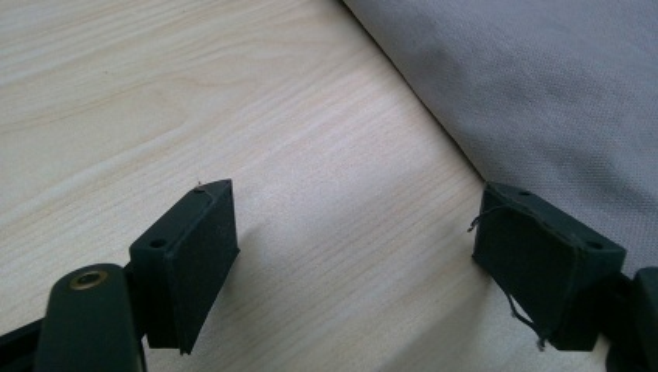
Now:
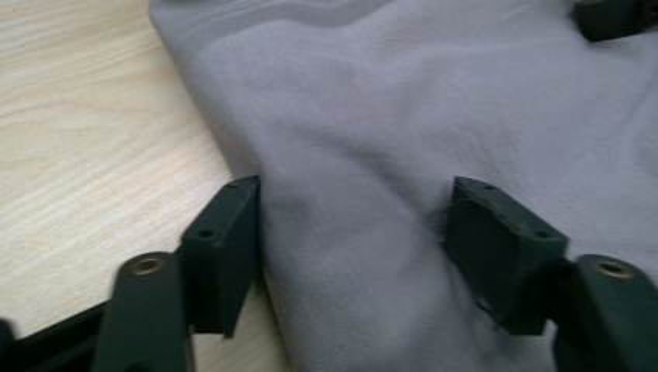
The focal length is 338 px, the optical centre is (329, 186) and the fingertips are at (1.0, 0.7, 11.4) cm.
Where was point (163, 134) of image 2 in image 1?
[344, 58]
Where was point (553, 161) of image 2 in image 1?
out of view
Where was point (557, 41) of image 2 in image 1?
out of view
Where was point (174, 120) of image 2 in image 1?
[350, 48]
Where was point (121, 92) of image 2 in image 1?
[299, 30]
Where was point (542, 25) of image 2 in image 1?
out of view
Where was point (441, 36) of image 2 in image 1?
out of view
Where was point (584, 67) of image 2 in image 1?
out of view
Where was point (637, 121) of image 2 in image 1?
out of view
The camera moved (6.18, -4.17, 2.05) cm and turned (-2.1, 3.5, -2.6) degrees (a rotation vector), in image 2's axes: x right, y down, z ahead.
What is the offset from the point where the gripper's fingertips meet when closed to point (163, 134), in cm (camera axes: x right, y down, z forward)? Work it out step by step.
Same point in image 1: (344, 58)
Lens distortion: small
Without the rotation = (344, 58) rotated by (2.1, -3.5, 2.6) degrees = (330, 44)
Shift in x = 330 - 163 = 167 px
Pixels from centre = 330 - 329 = 1 px
Depth = (focal length · move right - pixels from centre · move ahead) / shift = (338 · 6.18 - 1 · 2.05) / 167 = (2088.84 - 2.05) / 167 = 2086.79 / 167 = 12.5 cm
Right of the camera = (x - centre x) · depth / focal length = (163 - 329) · 12.5 / 338 = -6.1 cm
Down from the camera = (y - centre y) · depth / focal length = (134 - 186) · 12.5 / 338 = -1.9 cm
Offset = (right, down, depth) - fingertips = (-6.1, -1.9, 12.5) - (1.0, 0.7, 11.4) = (-7.1, -2.6, 1.1) cm
Would the fingertips close on that exact spot? no
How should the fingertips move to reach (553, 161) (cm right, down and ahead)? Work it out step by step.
Same point in image 1: out of view, so can't triangulate
Depth ≈ 10.6 cm
Right of the camera = (x - centre x) · depth / focal length = (553 - 329) · 10.6 / 338 = 7.0 cm
Down from the camera = (y - centre y) · depth / focal length = (161 - 186) · 10.6 / 338 = -0.8 cm
Offset = (right, down, depth) - fingertips = (7.0, -0.8, 10.6) - (1.0, 0.7, 11.4) = (6.0, -1.5, -0.8) cm
Would the fingertips close on that exact spot? no
